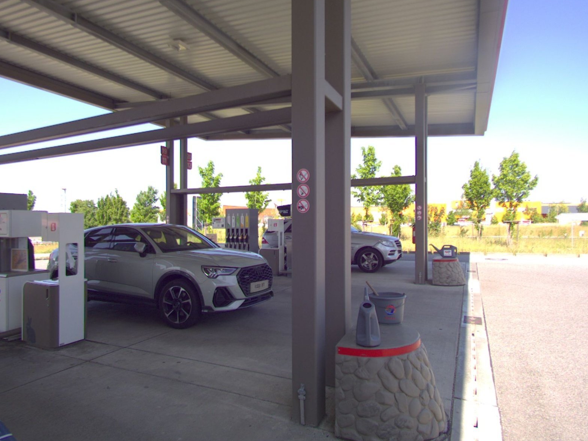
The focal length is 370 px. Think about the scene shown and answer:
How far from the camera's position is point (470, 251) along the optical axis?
816 inches

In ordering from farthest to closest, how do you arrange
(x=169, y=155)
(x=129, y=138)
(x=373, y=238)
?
(x=169, y=155) > (x=373, y=238) > (x=129, y=138)

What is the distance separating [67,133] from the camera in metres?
4.05

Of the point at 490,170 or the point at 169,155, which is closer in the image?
the point at 169,155

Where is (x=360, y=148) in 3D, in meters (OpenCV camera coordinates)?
(4.33, -4.56, 24.64)

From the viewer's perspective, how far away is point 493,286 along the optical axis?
863cm

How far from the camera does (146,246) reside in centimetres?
565

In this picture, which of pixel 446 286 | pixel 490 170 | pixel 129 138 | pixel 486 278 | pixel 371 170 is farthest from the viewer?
pixel 490 170

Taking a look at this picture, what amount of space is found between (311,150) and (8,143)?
13.7 ft

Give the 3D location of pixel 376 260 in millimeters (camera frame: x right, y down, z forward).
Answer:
(2479, 1172, 11448)

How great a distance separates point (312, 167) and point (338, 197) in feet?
102

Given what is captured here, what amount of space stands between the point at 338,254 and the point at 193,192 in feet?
16.5

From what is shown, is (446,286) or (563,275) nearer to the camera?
(446,286)

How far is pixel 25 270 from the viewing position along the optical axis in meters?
4.87

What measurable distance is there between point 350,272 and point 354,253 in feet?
1.95

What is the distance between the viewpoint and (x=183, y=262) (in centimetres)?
524

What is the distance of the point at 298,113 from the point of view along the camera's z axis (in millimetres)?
2767

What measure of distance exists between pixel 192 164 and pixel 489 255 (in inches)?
535

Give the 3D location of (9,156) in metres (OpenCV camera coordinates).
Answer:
(-4.51, -0.99, 5.63)

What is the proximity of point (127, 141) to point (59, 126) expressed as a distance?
0.77 m

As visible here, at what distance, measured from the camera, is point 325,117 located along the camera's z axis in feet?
8.44

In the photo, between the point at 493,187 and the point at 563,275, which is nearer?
the point at 563,275

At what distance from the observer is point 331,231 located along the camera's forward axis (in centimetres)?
1168
